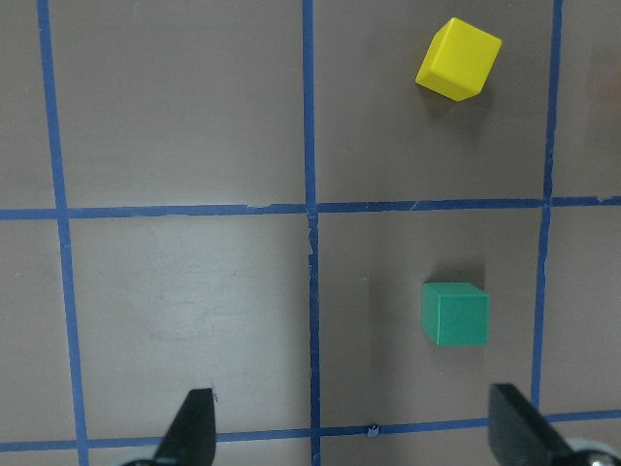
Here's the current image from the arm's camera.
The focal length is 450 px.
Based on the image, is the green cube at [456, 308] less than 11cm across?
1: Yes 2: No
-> 1
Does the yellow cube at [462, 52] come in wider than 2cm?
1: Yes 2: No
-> 1
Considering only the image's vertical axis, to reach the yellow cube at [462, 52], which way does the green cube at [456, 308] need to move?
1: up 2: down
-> 1
